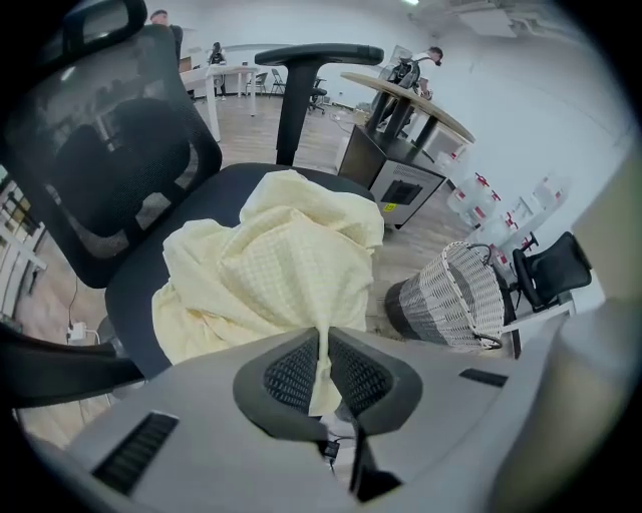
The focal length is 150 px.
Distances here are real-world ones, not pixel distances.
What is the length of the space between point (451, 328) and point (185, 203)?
3.017ft

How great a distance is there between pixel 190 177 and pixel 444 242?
1869 millimetres

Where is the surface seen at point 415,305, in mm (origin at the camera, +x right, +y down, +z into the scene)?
(423, 233, 587)

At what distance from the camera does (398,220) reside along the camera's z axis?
3.293 ft

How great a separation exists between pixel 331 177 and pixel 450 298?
54.6 centimetres

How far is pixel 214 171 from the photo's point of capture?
383 millimetres

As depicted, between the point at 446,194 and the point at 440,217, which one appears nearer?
the point at 440,217

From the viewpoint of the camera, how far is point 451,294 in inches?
16.12

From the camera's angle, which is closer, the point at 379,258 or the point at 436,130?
the point at 379,258

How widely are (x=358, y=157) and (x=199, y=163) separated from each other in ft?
2.522

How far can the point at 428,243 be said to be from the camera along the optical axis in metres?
1.183

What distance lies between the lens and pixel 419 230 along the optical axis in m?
1.241

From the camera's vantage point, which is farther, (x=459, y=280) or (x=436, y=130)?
(x=436, y=130)

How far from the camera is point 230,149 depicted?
1.318 meters

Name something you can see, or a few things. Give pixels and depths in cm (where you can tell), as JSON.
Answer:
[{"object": "black office chair", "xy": [151, 150]}, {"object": "pale yellow garment", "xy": [280, 271]}, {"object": "white wicker basket", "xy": [452, 296], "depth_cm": 40.5}, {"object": "black cabinet", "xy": [396, 186], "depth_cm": 71.3}]

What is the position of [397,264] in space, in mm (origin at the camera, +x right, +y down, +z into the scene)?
(547, 80, 1000)

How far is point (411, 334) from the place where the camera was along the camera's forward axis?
2.172 ft

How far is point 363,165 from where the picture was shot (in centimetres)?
73.1
